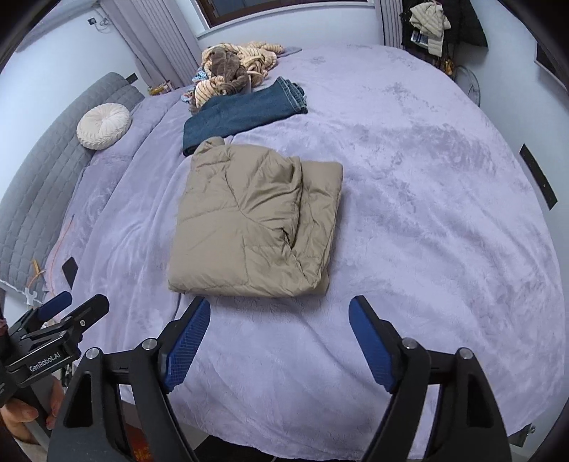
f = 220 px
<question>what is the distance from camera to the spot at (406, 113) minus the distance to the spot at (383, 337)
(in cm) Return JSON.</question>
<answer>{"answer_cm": 40.7}</answer>
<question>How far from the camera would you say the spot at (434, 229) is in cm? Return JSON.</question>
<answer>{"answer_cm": 32.2}</answer>
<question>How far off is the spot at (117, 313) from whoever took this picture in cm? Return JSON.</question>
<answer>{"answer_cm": 40.8}</answer>
